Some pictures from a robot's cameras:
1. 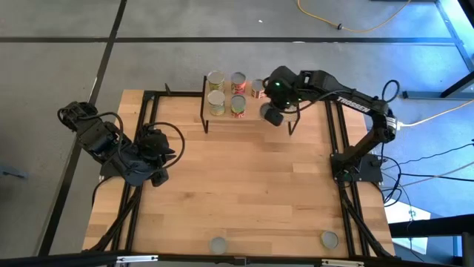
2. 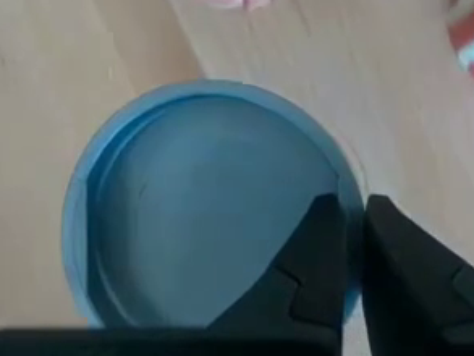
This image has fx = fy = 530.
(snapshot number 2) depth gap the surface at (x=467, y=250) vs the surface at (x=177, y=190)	9.6 centimetres
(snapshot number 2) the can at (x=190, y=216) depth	11.8 centimetres
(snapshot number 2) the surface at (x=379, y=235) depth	8.6 centimetres
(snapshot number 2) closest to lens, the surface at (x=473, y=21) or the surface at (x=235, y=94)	The surface at (x=235, y=94)
